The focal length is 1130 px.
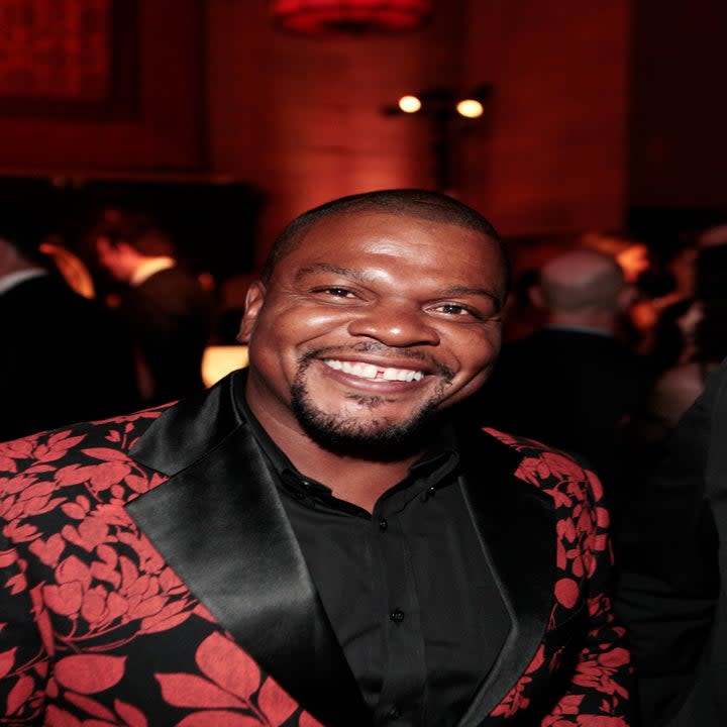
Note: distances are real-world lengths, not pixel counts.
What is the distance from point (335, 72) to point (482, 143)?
4.49 feet

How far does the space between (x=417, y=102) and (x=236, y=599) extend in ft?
23.2

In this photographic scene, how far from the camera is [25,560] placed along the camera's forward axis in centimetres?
131

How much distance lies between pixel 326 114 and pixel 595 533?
26.9ft

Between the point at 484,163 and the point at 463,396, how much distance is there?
8360 mm

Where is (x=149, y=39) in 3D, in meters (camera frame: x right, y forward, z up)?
(-1.69, 8.92, 2.56)

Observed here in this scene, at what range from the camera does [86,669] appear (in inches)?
51.3

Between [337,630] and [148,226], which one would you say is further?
[148,226]

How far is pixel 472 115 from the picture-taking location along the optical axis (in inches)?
318

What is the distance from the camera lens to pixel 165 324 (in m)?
4.50

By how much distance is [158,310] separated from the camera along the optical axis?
4539 mm

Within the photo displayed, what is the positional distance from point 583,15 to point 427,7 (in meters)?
2.08

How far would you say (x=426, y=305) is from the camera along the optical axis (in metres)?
1.45

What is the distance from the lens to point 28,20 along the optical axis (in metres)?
8.39

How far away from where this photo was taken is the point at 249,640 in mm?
1328

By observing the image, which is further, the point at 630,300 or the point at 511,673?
the point at 630,300

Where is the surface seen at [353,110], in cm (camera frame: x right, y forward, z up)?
(-8, 952, 213)

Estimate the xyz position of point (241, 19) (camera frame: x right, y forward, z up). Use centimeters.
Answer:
(-100, 927, 282)

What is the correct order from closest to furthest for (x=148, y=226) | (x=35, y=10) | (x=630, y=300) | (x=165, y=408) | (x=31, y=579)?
(x=31, y=579)
(x=165, y=408)
(x=630, y=300)
(x=148, y=226)
(x=35, y=10)

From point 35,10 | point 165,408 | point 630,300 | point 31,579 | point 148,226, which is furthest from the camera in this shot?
point 35,10

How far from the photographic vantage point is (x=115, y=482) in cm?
140

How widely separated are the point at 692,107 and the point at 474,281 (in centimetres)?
654

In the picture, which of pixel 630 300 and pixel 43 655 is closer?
pixel 43 655
